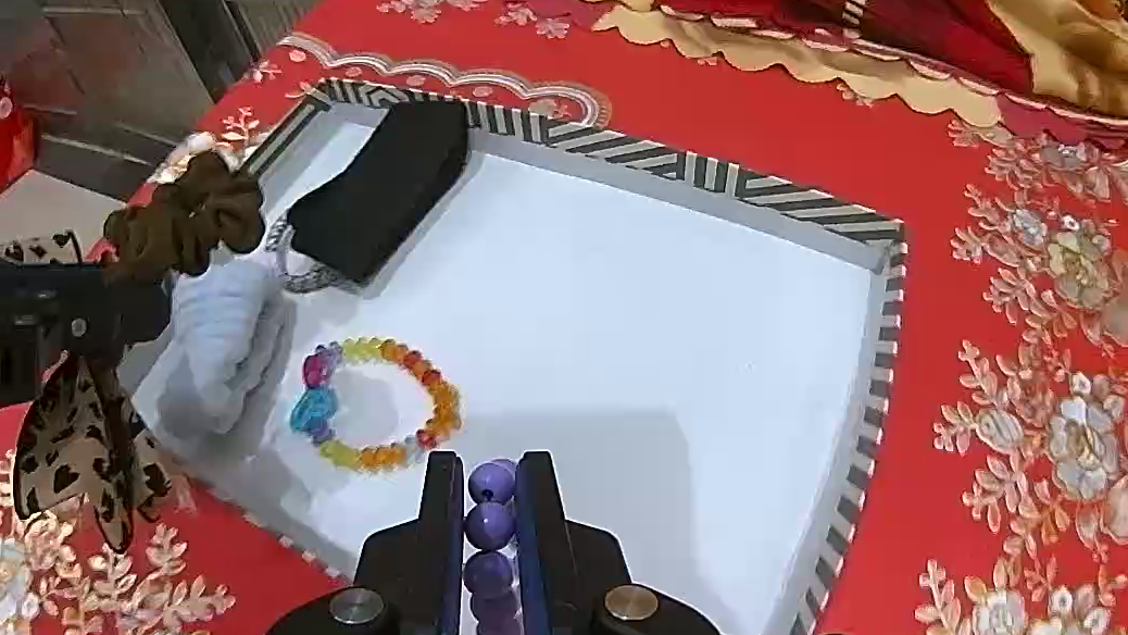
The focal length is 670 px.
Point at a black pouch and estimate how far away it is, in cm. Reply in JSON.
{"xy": [387, 196], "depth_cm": 32.3}
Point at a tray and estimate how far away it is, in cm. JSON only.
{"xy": [881, 337], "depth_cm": 23.3}
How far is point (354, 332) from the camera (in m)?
0.313
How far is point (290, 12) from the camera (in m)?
1.070
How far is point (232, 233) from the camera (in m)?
0.202
